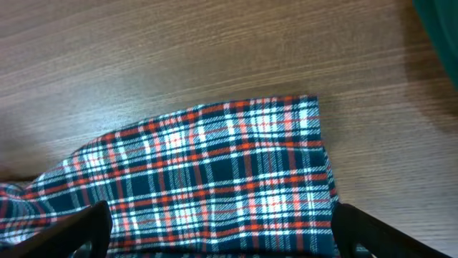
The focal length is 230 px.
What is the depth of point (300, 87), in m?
0.202
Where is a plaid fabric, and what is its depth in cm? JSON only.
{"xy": [210, 175], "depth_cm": 21.9}
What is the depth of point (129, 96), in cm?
24.1
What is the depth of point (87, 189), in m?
0.243
